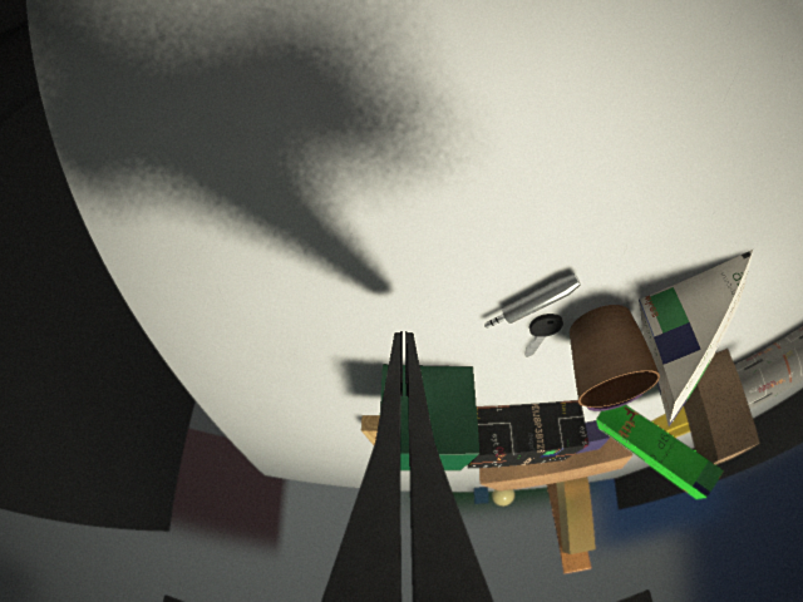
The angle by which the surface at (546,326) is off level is 2°.
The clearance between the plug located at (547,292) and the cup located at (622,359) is 1.3 inches.
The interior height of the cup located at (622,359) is 1.5 inches.
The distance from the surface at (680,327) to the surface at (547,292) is 3.2 inches.
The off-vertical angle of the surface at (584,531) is 0°.
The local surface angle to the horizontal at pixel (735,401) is 90°.
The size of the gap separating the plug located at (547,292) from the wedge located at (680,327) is 2.1 inches.
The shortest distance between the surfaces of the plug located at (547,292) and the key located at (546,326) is 0.6 inches.
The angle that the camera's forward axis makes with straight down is 53°.
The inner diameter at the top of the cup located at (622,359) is 1.8 inches.
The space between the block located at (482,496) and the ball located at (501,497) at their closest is 0.4 inches.
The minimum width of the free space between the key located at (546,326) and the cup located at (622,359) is 0.3 inches.
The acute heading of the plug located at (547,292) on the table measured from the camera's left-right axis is 47°.
